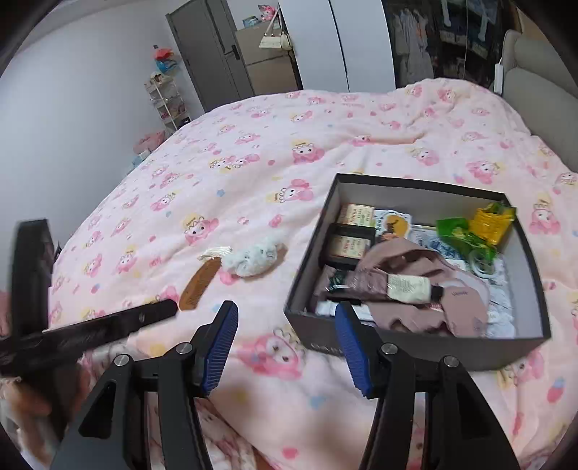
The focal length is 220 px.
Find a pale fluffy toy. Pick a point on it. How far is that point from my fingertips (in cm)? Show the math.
Where the fingertips would meet: pixel (288, 307), depth ≈ 12.9 cm
Pale fluffy toy: pixel (252, 257), depth ≈ 33.0 cm
Forward = object depth - fingertip depth = 33.0 - 12.9 = 20.1 cm
Right of the fingertips ≈ -5.2 cm
Down from the fingertips ≈ -1.9 cm
Straight-line distance = √(forward² + right² + down²) = √(20.1² + (-5.2)² + (-1.9)²) = 20.8 cm
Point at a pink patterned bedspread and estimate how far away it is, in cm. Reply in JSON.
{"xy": [325, 137], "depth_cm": 55.8}
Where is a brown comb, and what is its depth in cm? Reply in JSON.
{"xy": [199, 285], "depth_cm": 35.7}
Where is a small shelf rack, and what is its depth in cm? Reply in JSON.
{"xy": [167, 101], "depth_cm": 182.0}
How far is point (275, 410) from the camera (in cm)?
18.9
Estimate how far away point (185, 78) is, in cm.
202.2
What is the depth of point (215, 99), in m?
2.29
